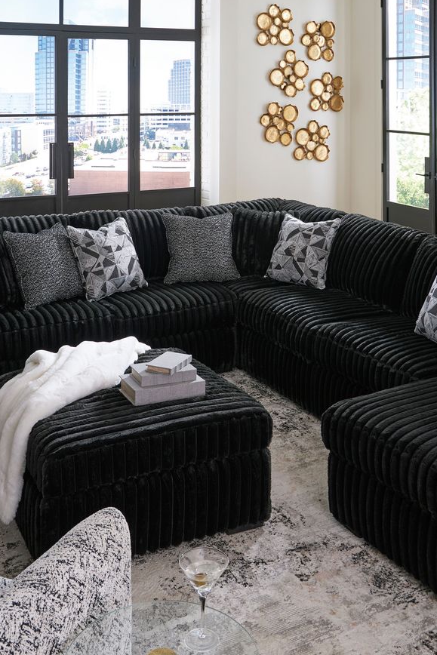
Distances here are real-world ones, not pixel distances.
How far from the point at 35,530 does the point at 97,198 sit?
168 inches

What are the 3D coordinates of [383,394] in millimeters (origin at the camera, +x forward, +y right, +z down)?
(3197, 617, 250)

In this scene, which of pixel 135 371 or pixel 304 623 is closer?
pixel 304 623

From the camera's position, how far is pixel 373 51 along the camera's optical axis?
277 inches

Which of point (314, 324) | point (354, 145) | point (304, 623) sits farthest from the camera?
point (354, 145)

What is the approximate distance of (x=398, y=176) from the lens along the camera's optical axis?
6960 mm

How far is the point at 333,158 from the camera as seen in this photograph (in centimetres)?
739

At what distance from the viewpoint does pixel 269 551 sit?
3.02 metres

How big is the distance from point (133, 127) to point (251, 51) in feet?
3.66

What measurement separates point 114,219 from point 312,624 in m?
3.14

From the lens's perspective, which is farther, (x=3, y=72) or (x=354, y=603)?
(x=3, y=72)

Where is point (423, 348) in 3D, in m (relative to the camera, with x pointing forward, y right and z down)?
(3.77, 0.90, 0.09)

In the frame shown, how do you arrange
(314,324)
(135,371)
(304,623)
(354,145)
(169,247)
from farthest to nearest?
(354,145) > (169,247) > (314,324) > (135,371) > (304,623)

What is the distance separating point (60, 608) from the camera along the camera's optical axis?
1487 mm

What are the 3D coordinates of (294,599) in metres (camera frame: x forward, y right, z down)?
(2.72, 0.24, 0.87)

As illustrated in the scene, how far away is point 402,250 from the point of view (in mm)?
4497

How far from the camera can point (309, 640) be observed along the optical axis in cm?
250

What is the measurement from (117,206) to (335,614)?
476 centimetres

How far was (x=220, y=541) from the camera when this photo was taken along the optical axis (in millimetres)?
3084

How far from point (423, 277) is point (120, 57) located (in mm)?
3538

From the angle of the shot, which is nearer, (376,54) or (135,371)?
(135,371)

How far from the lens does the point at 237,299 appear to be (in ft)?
16.1

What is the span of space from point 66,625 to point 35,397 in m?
1.66
